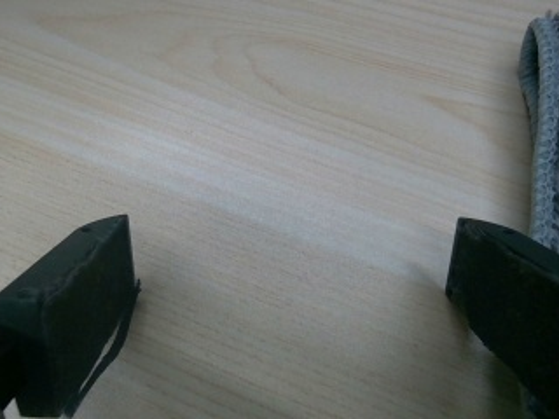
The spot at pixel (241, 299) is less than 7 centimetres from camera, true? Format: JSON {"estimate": false}
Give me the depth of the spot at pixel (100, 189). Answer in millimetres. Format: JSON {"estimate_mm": 114}
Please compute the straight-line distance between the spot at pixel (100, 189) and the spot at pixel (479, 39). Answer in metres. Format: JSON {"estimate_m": 0.157}
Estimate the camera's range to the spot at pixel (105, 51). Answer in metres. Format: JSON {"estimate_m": 0.145}
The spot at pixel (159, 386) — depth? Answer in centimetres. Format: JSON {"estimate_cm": 8.9}
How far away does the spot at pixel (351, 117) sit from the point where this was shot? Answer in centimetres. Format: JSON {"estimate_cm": 13.4}
